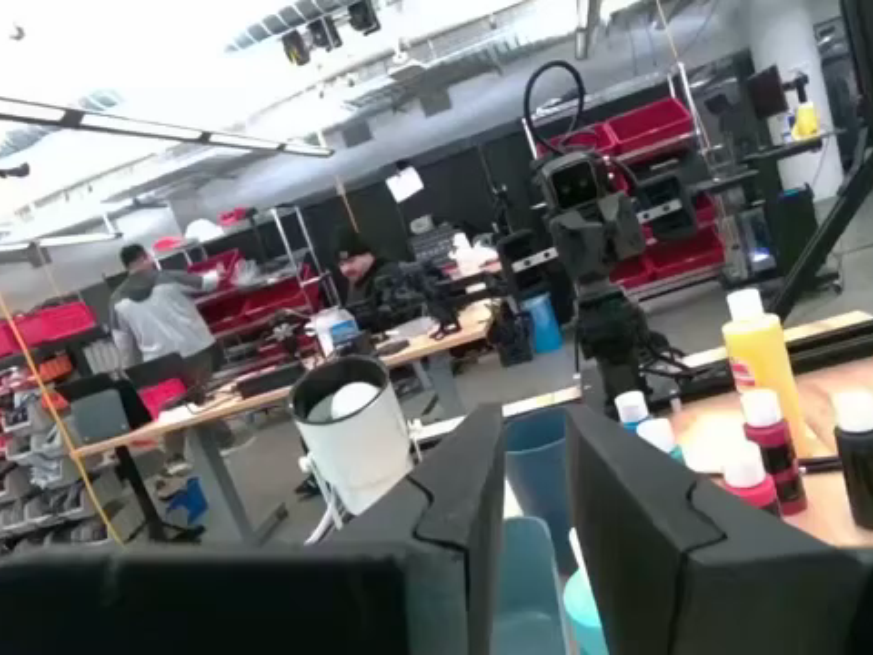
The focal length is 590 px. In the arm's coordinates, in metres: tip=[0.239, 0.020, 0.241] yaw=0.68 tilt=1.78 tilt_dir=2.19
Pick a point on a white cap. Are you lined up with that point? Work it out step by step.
White cap: pixel (759, 399)
Going straight down, the gripper lands: below the image
Gap right in the image ≈ 0.170 m
Gap up in the image ≈ 0.344 m
Image right, in the arm's axes = (cos(yaw), sin(yaw)) = (cos(0.68), sin(0.68)) = (0.778, 0.629)
Image up, in the arm's axes = (-sin(yaw), cos(yaw)) = (-0.629, 0.778)
Move = gap right × image right + gap up × image up = 0.170 × (0.778, 0.629) + 0.344 × (-0.629, 0.778) = (-0.084, 0.375) m
Goal = tip + move = (0.239, 0.020) + (-0.084, 0.375) = (0.155, 0.395) m
Length of the move = √((-0.084)² + 0.375²) = 0.384 m
Lined up (within 0.02 m)? 0.384 ≥ 0.02, so no
